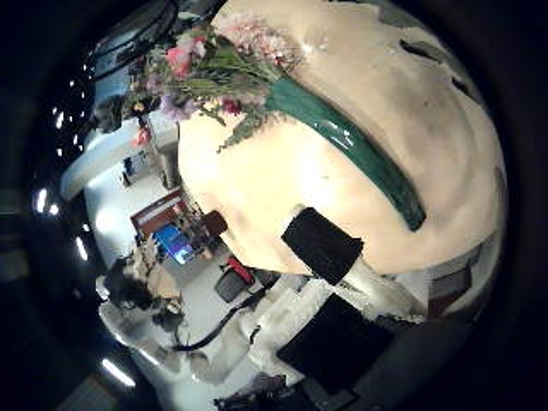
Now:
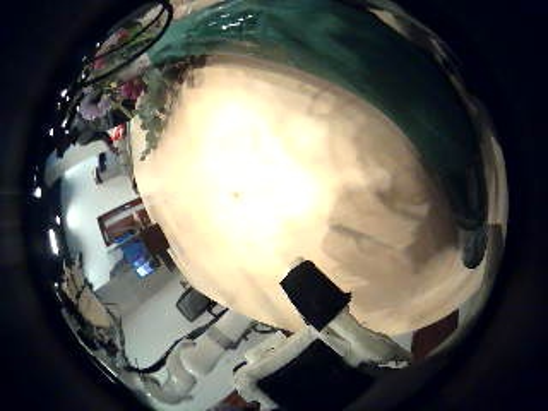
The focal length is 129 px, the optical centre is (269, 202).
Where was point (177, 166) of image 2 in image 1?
[269, 161]
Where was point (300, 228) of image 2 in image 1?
[359, 190]
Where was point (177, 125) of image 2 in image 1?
[271, 133]
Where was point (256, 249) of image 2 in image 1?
[332, 205]
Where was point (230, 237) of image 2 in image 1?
[314, 201]
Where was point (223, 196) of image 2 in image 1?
[315, 177]
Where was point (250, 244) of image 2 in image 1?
[329, 203]
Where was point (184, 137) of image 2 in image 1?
[280, 142]
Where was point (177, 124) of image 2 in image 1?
[271, 132]
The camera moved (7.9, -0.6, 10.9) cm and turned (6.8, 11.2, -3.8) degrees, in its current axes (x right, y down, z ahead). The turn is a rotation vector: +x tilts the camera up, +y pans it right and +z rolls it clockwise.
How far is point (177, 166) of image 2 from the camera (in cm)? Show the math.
Same point in image 1: (269, 161)
Lens distortion: too large to triangulate
Estimated depth ≈ 14.8 cm
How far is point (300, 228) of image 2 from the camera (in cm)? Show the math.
Same point in image 1: (359, 190)
Lens distortion: too large to triangulate
Estimated depth ≈ 8.5 cm
